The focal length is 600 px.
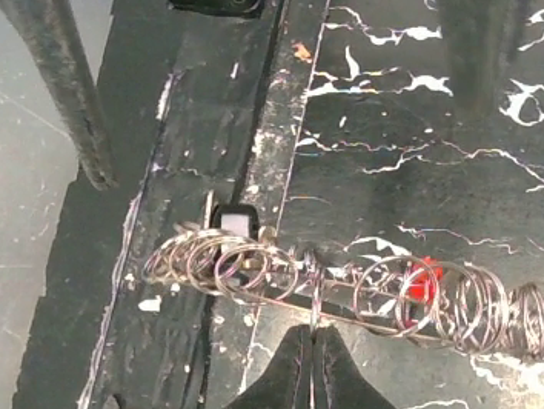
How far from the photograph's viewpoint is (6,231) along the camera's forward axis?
1.434ft

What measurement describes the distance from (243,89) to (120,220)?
120 millimetres

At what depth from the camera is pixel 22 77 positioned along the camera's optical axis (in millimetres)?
464

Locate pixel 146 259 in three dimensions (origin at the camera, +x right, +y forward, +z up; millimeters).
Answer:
(-83, 407, -37)

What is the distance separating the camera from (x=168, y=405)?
0.379 meters

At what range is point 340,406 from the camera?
90 mm

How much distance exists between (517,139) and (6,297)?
0.351 metres

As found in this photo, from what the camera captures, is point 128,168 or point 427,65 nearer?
point 427,65

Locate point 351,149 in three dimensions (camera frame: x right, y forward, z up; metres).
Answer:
(0.050, 0.380, 0.034)

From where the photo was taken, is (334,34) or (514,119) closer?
(514,119)

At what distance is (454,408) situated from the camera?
0.326 metres

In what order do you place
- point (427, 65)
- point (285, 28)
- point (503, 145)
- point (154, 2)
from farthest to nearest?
point (154, 2), point (285, 28), point (427, 65), point (503, 145)

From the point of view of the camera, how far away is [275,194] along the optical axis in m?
0.391

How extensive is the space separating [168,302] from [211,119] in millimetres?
125

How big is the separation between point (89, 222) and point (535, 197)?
0.287 meters

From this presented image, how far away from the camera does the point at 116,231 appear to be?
0.412 m

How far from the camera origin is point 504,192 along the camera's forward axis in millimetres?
347

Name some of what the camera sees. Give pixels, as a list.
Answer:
- red key (421, 283)
